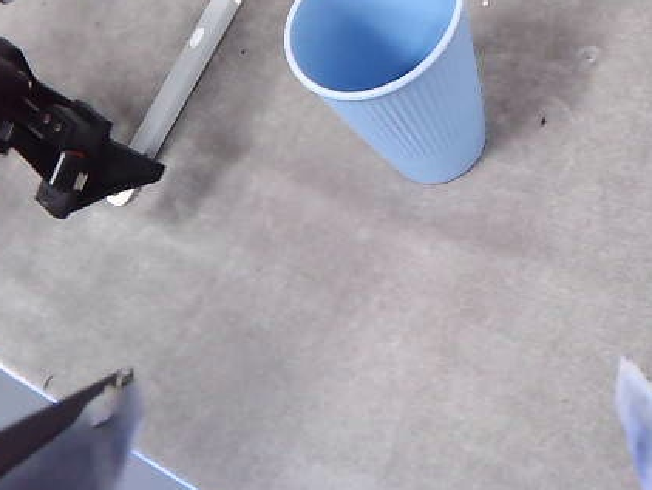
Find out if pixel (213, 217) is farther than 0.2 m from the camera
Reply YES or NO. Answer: YES.
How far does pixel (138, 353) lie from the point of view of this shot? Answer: 0.42 m.
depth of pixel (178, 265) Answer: 0.43 m.
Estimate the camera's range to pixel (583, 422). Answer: 0.30 m.
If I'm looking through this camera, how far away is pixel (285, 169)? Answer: 0.43 m.
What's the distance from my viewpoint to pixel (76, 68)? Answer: 0.54 m.
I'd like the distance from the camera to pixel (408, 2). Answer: 0.34 m.
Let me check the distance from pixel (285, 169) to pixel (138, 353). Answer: 0.14 m.
